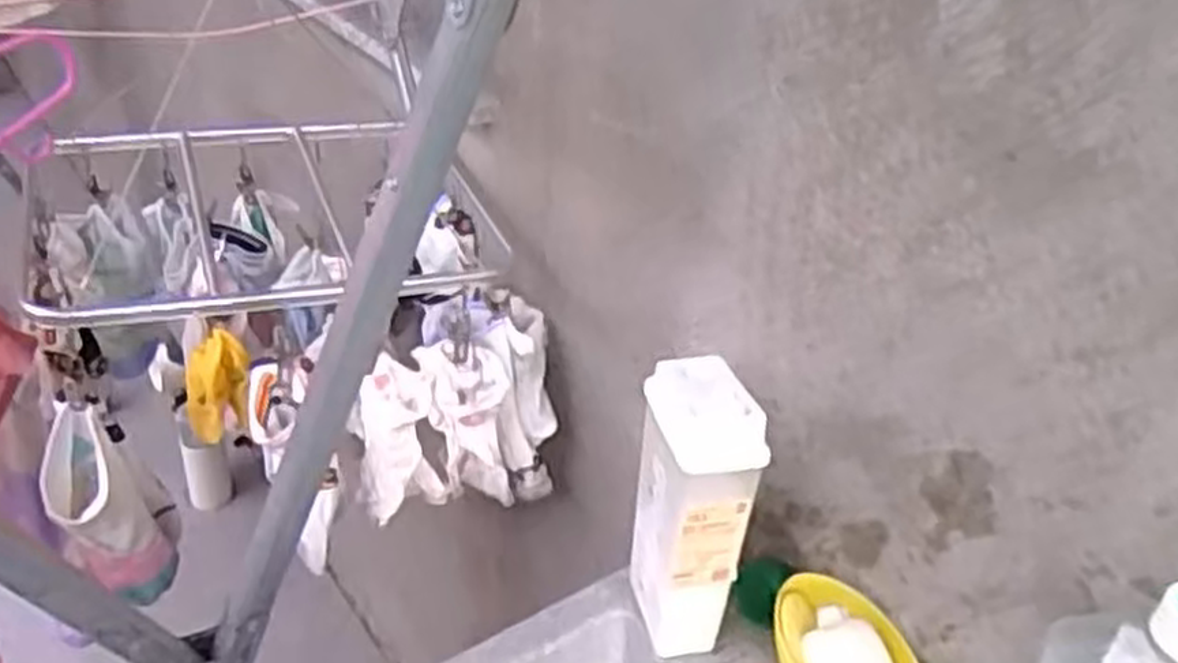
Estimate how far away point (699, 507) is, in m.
0.603
